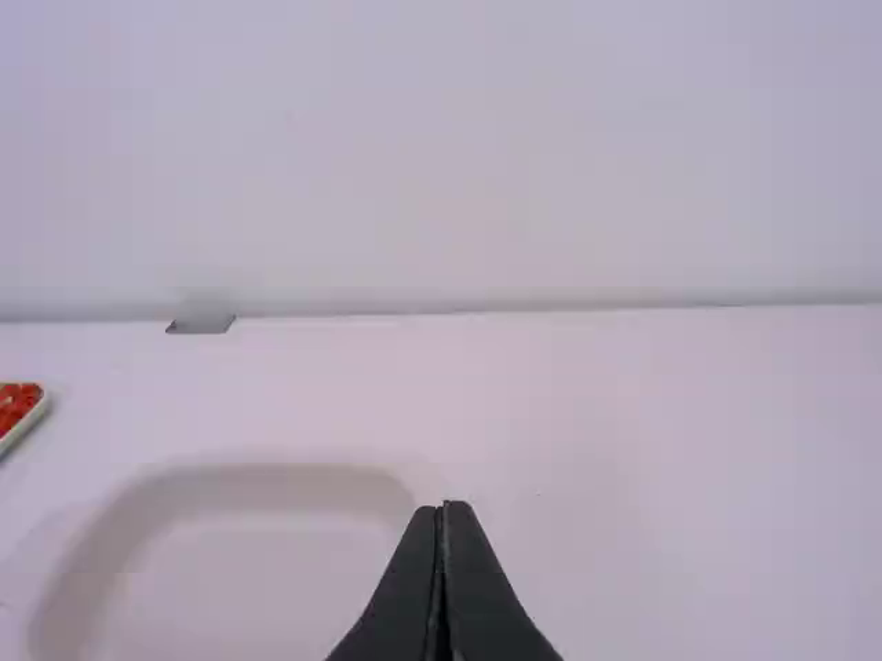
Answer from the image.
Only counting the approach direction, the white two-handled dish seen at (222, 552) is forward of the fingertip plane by 159 millimetres.
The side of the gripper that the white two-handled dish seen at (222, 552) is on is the left.
